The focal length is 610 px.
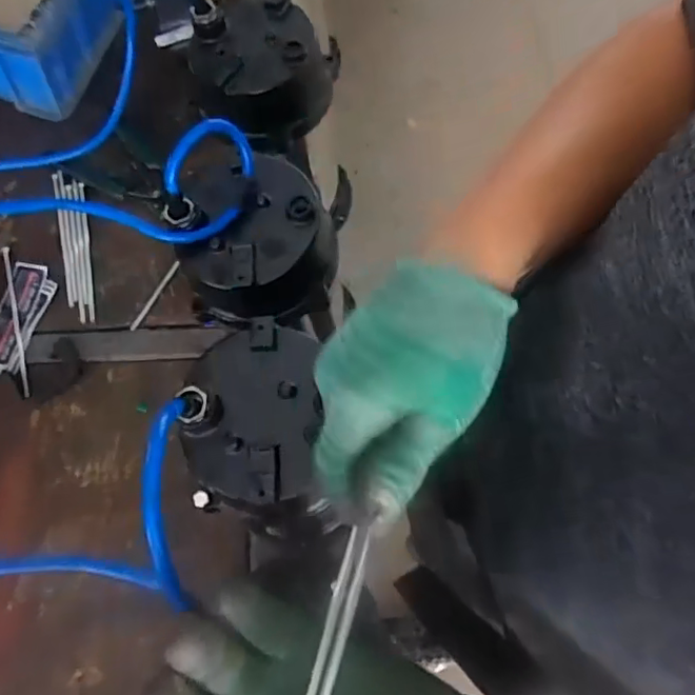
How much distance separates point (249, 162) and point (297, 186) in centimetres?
4.2

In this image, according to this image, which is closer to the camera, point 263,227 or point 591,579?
point 591,579

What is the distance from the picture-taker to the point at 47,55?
26.81 inches

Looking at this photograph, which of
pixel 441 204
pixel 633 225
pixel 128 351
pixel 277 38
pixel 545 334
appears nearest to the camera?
pixel 633 225

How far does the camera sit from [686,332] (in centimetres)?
24.5

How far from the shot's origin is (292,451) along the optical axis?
37.5 cm

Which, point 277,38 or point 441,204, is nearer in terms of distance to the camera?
point 277,38

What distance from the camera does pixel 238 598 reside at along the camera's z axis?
279mm

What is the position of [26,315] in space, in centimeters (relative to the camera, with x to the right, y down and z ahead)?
(-36.3, -3.9, 65.4)

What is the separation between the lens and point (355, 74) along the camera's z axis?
1644 millimetres

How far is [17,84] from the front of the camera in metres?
0.708

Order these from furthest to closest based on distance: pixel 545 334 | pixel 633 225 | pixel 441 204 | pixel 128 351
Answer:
pixel 441 204 → pixel 128 351 → pixel 545 334 → pixel 633 225

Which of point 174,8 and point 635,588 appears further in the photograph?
point 174,8

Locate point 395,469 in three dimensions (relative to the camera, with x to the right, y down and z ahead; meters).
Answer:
(0.021, 0.055, 0.295)

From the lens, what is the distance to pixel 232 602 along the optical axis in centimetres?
27.7

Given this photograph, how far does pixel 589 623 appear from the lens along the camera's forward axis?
0.270 metres

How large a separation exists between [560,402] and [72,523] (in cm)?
49.2

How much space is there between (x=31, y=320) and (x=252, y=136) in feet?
1.145

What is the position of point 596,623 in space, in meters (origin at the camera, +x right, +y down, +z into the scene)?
(0.098, 0.108, 0.265)

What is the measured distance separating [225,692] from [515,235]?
0.826 ft

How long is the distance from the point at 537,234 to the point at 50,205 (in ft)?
1.055

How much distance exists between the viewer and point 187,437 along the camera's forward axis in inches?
14.64

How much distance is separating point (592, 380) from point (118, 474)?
0.487 metres
